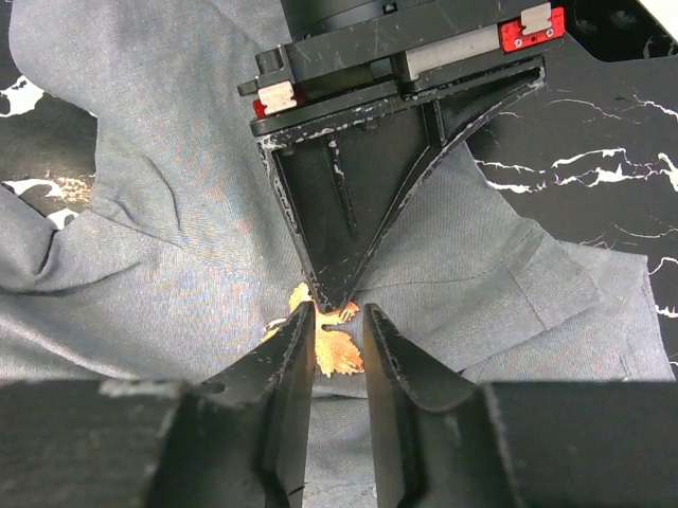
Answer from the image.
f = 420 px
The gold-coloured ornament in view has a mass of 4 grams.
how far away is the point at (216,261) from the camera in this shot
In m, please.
0.18m
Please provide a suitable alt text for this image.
A wrist-camera view of dark gripper fingers near a shiny gold-coloured ornament on a piece of cloth, with a second black mechanical device reaching in from above.
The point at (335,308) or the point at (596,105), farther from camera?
the point at (596,105)
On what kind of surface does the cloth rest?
The cloth rests on a black surface with white, vein-like marbling.
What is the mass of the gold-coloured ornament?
The gold-coloured ornament has a mass of 4 grams.
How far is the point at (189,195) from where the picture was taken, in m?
0.19m
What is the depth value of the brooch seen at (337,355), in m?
0.18m
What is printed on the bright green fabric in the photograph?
The fabric is grey, not green.
